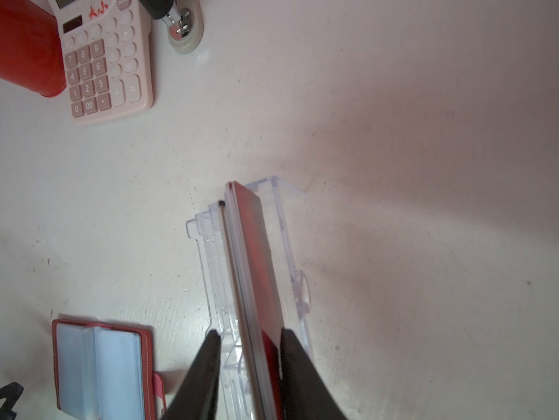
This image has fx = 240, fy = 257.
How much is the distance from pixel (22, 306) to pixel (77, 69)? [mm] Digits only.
315
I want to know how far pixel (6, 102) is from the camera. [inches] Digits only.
11.7
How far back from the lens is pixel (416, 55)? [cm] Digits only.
17.8
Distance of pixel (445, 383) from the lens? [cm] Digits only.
17.3
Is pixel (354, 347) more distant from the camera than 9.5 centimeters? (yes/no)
Yes
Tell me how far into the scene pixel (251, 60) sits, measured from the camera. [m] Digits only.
0.206
